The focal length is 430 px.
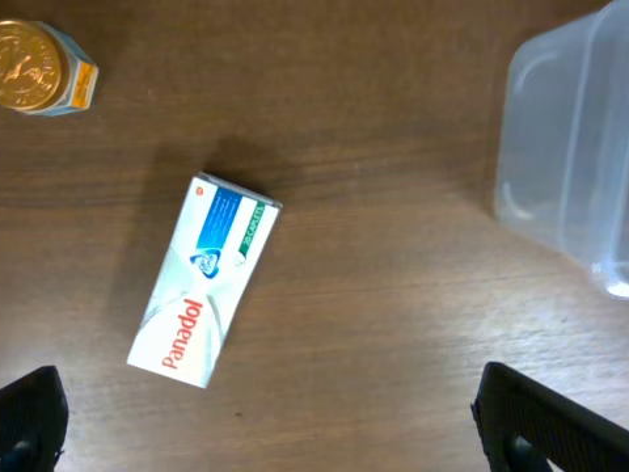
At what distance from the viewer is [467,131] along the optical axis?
269mm

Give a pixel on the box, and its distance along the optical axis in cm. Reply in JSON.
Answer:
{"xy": [205, 283], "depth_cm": 23.6}

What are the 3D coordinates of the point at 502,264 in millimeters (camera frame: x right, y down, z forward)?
(123, 19, 292)

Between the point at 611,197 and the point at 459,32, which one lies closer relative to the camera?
the point at 611,197

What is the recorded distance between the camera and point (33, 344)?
260 millimetres

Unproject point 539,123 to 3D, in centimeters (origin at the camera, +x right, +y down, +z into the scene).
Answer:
(11.2, -5.6, 22.2)

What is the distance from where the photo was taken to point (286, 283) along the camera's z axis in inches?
10.82

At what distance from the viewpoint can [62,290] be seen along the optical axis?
0.838ft

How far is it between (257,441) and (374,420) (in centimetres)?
8.5

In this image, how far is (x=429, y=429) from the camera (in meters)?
0.316

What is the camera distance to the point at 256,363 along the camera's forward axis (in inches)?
11.24

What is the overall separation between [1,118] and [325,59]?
19.0 centimetres

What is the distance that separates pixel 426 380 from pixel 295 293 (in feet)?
0.378

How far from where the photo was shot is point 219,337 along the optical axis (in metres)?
0.249

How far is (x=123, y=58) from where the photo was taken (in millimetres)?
231

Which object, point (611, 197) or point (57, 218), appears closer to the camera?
point (611, 197)

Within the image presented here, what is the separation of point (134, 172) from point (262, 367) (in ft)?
0.499

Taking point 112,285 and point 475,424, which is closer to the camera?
point 112,285
